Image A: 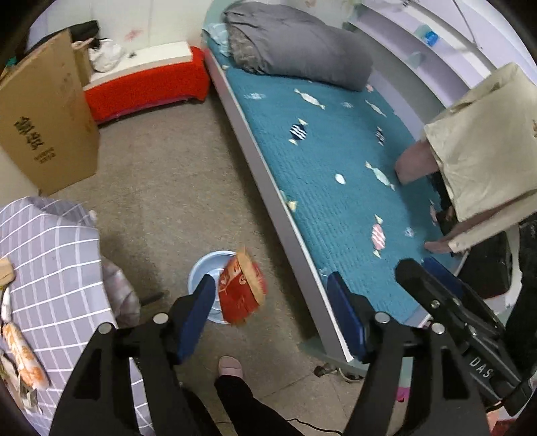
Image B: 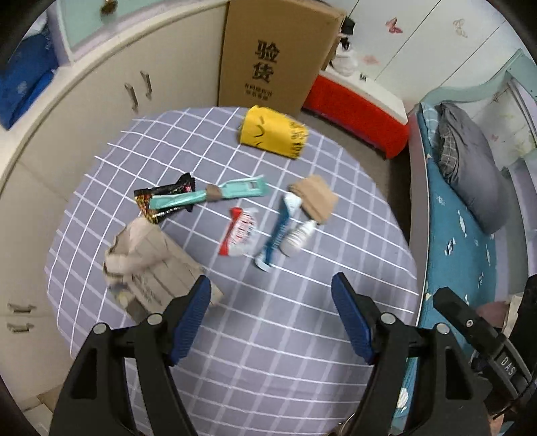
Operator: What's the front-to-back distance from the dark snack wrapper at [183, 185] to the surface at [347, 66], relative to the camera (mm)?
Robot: 705
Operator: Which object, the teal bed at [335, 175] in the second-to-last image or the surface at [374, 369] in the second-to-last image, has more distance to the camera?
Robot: teal bed at [335, 175] in the second-to-last image
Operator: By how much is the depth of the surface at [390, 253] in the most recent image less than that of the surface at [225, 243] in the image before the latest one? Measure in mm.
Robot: 655
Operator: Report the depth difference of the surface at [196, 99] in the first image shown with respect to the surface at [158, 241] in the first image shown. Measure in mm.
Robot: 347
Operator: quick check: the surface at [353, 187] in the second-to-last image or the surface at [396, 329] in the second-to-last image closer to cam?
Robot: surface at [396, 329] in the second-to-last image
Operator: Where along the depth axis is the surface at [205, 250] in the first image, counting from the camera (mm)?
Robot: 910
